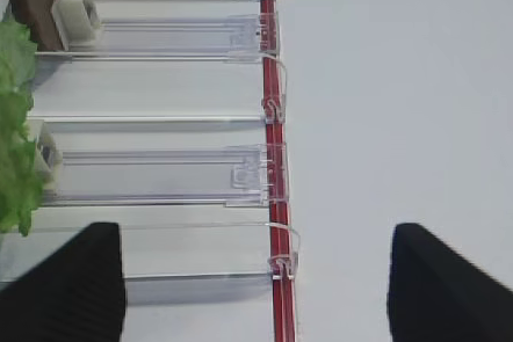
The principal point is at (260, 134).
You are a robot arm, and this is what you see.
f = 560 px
Assuming camera axes x right, y down, z forward, what's the position vector of the red strip with respect to the gripper fingertips, in mm?
[13, 66, 164]
To reach the lettuce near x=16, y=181, what x, y, z offset in mm should be added to the fingertip position? Axes are the camera's: x right, y down, z forward.
[-106, -5, 127]
